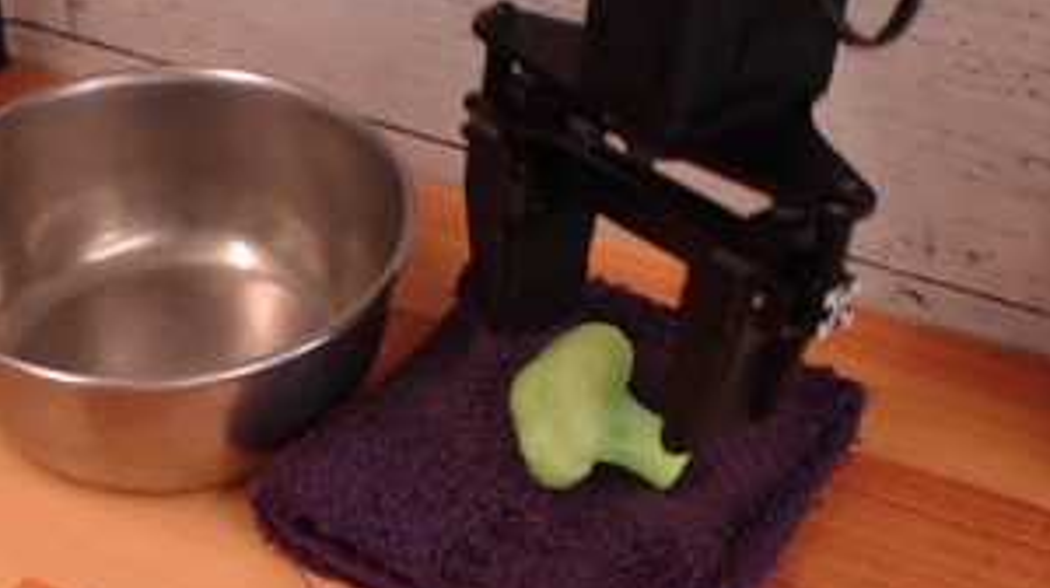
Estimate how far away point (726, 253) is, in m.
0.398
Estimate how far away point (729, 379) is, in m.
0.411
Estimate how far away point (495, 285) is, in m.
0.458
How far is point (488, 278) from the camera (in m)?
0.459
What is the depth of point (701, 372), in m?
0.414
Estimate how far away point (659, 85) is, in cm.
40.0
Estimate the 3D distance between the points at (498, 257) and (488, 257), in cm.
0.4
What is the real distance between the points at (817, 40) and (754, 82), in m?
0.017
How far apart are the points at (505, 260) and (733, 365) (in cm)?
6.5
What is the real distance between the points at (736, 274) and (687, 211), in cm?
2.5
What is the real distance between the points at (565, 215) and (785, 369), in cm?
6.2
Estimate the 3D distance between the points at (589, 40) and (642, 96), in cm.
1.6
